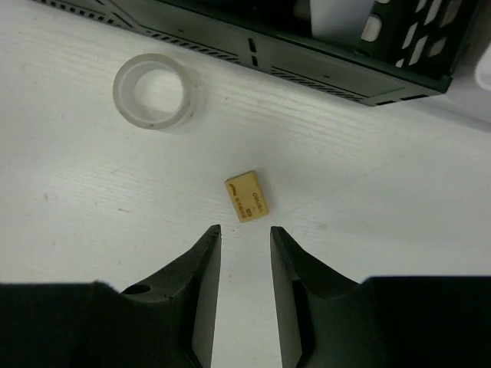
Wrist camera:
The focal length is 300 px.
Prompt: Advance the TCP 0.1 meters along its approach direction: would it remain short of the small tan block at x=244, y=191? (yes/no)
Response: no

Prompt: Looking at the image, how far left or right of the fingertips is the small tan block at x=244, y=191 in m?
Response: 0.001 meters left to line up with the small tan block at x=244, y=191.

